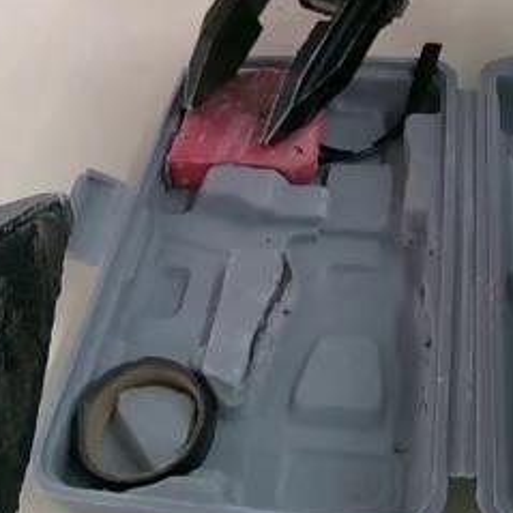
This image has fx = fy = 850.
the black tape roll @ (95,413) grasp width (centimeters): 4.6
distance from camera to the grey block @ (258,277) (centimeters): 29.4
distance from camera to the black tape roll @ (95,413) (centimeters): 26.6
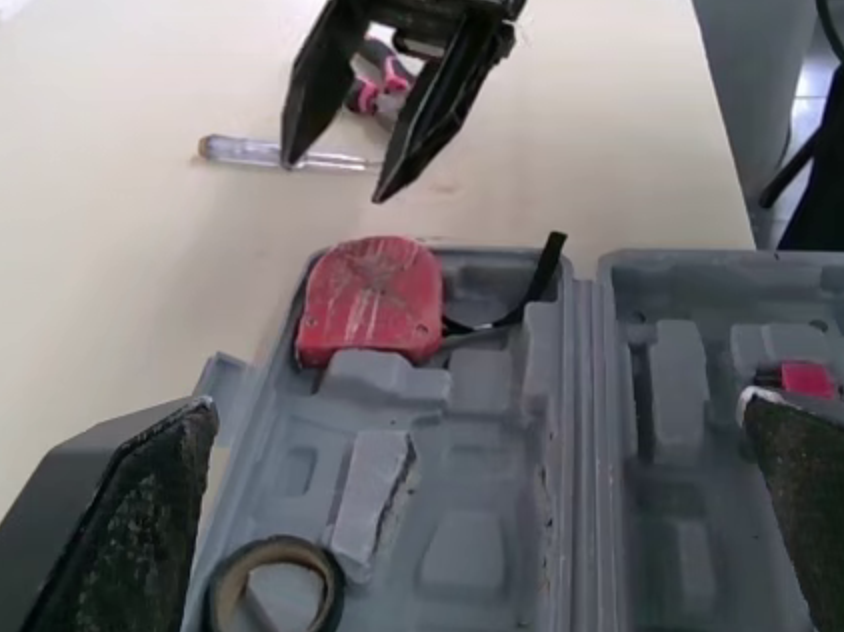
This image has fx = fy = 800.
the grey block @ (381,461) grasp width (centimeters): 1.7
distance from camera to the black tape roll @ (227,587) (centimeters): 25.3
distance from camera to the grey block @ (381,461) (centimeters): 28.2
